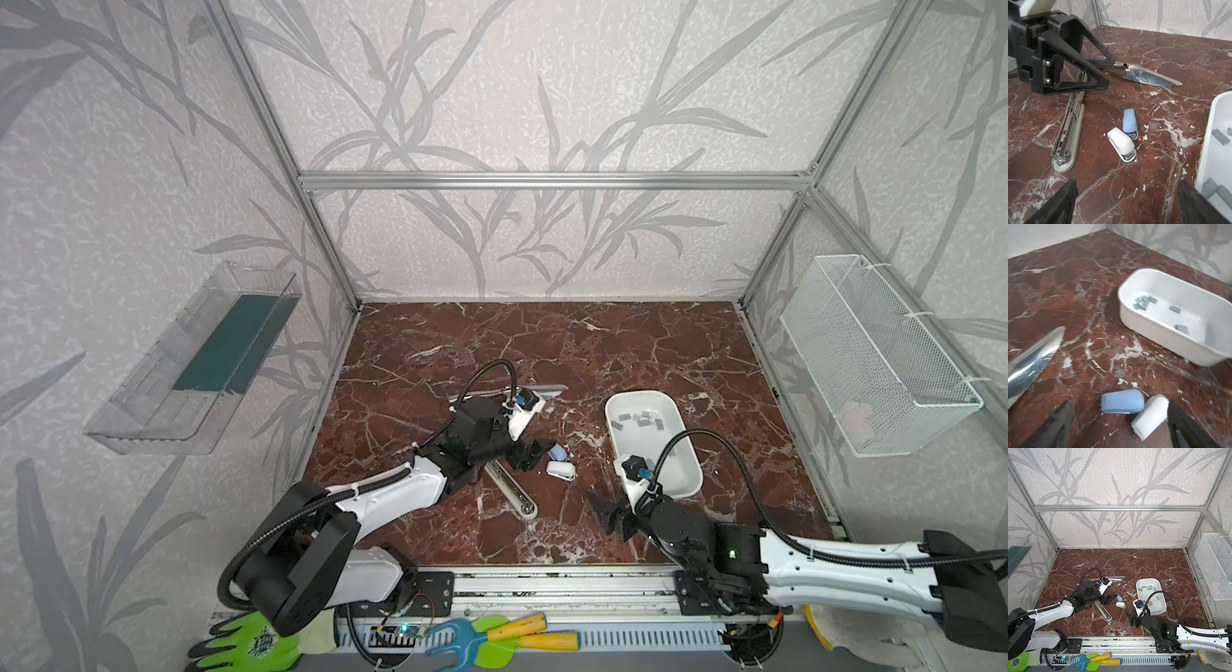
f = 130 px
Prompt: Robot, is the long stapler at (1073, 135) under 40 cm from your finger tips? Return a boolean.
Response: true

